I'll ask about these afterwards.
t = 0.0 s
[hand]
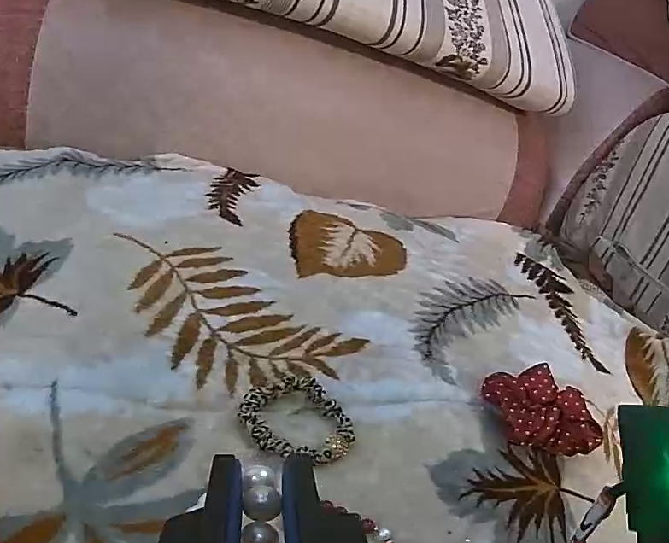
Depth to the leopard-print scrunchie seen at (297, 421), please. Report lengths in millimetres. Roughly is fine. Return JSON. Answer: {"result_mm": 281}
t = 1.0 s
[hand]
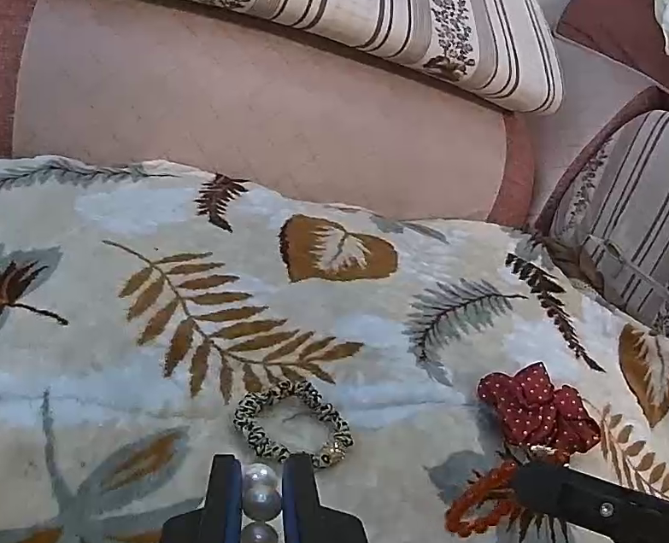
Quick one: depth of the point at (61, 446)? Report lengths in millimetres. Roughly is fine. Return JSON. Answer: {"result_mm": 200}
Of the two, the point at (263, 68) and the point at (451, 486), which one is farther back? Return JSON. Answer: {"result": "point at (263, 68)"}
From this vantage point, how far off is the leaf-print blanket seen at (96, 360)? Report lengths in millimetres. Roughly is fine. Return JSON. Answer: {"result_mm": 252}
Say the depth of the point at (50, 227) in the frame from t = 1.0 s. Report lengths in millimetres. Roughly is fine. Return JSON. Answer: {"result_mm": 344}
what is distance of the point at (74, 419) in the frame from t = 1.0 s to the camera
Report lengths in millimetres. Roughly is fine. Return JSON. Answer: {"result_mm": 215}
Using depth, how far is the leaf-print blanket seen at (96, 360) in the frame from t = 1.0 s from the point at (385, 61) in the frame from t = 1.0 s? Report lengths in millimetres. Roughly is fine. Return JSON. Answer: {"result_mm": 501}
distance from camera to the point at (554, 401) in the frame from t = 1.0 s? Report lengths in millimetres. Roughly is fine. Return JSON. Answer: {"result_mm": 358}
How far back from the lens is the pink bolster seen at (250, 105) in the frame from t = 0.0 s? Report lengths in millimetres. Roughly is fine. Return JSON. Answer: {"result_mm": 550}
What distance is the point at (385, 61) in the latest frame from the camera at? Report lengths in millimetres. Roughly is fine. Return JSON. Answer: {"result_mm": 604}
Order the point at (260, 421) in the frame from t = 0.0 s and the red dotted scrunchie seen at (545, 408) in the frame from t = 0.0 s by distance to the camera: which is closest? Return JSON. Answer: {"result": "point at (260, 421) in the frame from t = 0.0 s"}
